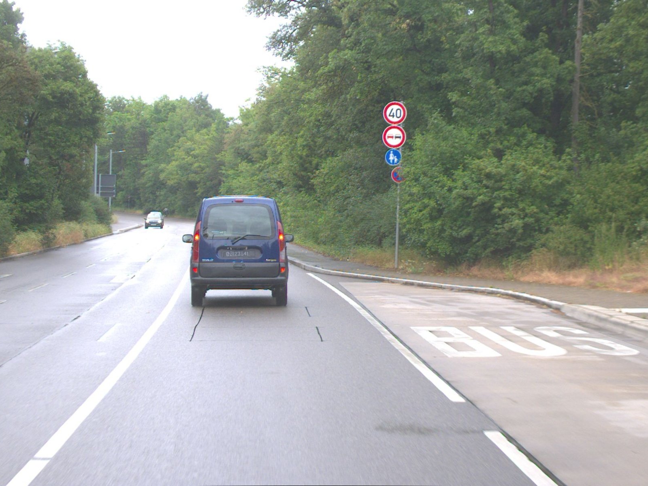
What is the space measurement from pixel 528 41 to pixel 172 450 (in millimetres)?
25786

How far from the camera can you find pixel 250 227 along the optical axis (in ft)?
72.4

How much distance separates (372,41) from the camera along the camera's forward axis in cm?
4266

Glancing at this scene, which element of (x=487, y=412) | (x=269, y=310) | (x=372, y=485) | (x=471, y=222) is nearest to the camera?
(x=372, y=485)

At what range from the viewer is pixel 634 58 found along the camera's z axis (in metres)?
35.6

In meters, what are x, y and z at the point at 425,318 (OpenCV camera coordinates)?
(1.49, 1.09, 20.29)

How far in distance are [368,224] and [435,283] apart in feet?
51.0

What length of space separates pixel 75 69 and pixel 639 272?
33.4m

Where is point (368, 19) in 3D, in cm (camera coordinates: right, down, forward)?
(136, -679, 4250)

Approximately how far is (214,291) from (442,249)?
1285 cm

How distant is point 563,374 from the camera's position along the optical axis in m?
13.4

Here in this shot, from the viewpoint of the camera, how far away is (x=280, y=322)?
63.8 ft

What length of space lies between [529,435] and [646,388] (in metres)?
2.98

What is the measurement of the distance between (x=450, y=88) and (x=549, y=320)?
59.7 ft

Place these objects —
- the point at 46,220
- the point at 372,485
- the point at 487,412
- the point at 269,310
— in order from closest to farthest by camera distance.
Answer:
1. the point at 372,485
2. the point at 487,412
3. the point at 269,310
4. the point at 46,220

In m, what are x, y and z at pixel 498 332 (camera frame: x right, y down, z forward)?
(2.28, 1.17, 18.15)

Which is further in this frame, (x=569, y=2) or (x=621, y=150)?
(x=569, y=2)

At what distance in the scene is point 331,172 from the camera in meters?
58.9

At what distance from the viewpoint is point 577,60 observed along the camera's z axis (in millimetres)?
37229

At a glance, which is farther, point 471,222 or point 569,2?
point 569,2

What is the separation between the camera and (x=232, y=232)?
22064 mm

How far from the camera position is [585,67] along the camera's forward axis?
3374 cm

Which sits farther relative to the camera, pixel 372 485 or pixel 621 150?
pixel 621 150
